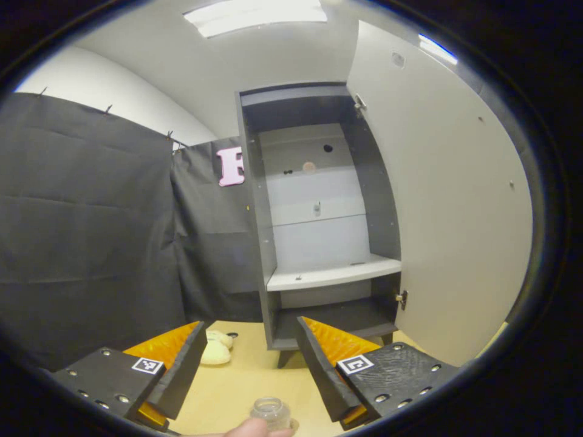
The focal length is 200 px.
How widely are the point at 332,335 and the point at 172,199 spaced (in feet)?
4.77

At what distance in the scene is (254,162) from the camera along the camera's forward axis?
0.56 metres

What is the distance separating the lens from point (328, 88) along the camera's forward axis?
0.57 m

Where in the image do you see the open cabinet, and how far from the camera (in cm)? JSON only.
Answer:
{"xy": [319, 243], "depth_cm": 77.0}

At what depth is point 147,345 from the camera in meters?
0.07

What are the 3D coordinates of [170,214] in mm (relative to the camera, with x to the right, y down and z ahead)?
(-835, -35, 1161)

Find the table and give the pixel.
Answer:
[234, 388]

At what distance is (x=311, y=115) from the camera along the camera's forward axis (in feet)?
2.34

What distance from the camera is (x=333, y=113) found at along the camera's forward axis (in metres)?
0.71

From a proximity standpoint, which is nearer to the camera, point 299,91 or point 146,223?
point 299,91

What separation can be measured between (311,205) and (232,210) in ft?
2.09

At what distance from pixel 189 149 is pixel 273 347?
5.336 ft

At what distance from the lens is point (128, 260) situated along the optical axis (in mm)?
754

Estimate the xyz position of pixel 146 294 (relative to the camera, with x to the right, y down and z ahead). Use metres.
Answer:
(-0.789, 0.500, 0.788)

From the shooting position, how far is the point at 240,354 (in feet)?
1.83

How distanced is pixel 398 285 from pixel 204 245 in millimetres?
1091

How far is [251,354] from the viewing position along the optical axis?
56.3 cm

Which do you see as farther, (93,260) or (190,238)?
(190,238)

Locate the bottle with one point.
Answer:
(271, 413)

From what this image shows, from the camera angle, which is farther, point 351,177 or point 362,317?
point 351,177
